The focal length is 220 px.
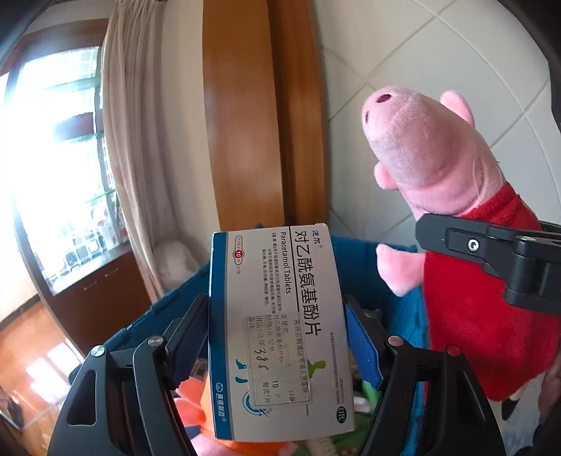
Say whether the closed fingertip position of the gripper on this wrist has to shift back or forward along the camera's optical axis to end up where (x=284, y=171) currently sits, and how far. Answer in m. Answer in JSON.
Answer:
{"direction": "forward", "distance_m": 0.534}

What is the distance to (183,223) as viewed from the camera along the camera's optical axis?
120.5 cm

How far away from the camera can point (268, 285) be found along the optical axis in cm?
11.2

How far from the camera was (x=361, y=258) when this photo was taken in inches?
18.87

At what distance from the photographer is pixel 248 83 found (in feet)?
1.740

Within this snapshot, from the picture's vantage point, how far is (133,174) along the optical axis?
870mm

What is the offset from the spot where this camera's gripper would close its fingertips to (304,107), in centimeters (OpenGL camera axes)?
(8.1, 40.8, -41.3)

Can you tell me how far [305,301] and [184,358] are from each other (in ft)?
0.213

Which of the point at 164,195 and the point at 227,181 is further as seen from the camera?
the point at 164,195

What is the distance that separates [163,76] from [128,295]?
52.27 inches

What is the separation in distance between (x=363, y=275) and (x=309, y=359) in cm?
44.7

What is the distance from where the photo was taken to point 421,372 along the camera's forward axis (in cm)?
5.6

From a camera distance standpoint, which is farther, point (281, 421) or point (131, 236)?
point (131, 236)

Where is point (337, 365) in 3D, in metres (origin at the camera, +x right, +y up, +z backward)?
(0.029, -0.062, -0.087)

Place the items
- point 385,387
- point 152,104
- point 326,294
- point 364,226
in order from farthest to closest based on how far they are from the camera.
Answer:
1. point 152,104
2. point 364,226
3. point 326,294
4. point 385,387

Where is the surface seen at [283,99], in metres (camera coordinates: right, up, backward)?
(0.022, 0.407, -0.552)

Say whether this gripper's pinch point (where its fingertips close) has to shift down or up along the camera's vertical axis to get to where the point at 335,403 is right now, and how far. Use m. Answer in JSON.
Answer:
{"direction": "down", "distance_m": 0.043}

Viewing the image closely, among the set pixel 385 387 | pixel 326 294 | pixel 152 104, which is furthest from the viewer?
pixel 152 104

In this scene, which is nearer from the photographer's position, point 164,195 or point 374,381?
point 374,381

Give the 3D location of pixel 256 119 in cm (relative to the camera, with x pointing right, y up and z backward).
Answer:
(-5.8, 34.7, -57.7)

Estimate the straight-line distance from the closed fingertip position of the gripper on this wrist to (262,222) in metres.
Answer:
0.609

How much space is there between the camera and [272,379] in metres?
0.084

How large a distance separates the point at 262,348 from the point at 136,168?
1.159 metres

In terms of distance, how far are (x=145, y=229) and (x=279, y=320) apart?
1099 mm

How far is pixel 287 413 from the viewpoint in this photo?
0.241 feet

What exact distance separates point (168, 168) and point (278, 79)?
33.09 inches

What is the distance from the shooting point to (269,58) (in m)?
0.471
